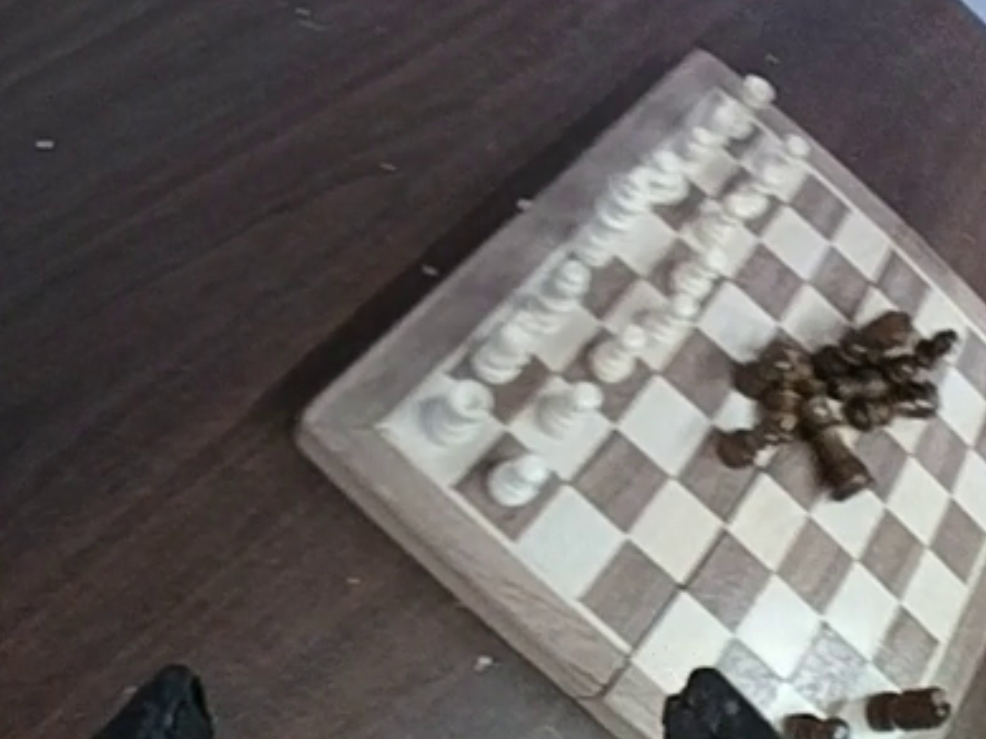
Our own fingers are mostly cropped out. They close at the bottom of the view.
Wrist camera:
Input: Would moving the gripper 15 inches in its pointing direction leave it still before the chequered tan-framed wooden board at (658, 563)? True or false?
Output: false
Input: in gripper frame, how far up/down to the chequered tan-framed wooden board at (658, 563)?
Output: It's 5.1 inches down in the gripper's frame.
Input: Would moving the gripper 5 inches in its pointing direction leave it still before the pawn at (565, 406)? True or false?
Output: true
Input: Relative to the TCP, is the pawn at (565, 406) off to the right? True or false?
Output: true
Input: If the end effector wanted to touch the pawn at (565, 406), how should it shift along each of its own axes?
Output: Go 1.7 inches right, 3.0 inches down and 7.2 inches forward.
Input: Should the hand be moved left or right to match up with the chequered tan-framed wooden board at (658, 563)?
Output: Easy: right.
